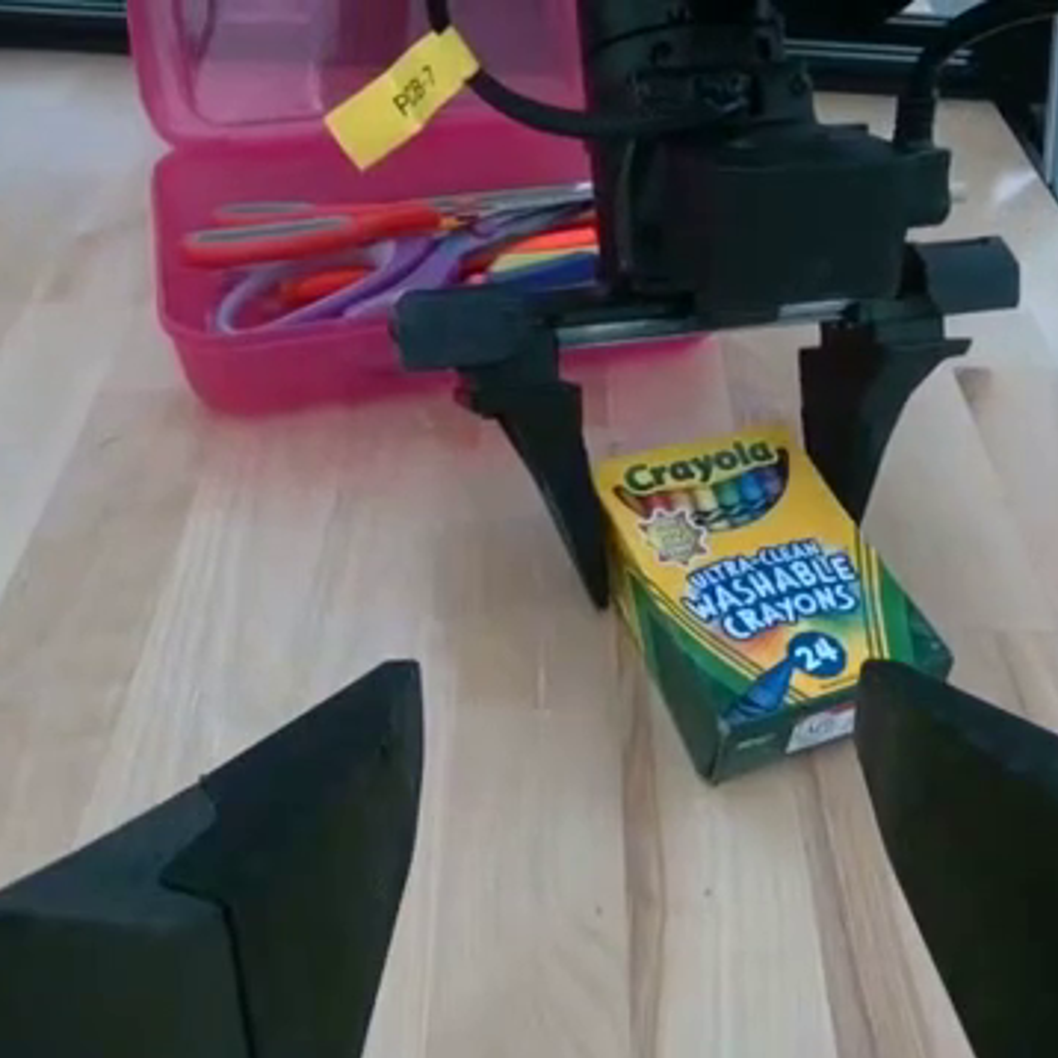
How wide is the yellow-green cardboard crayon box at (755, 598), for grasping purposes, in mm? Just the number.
74
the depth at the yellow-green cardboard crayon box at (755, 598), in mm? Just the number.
270
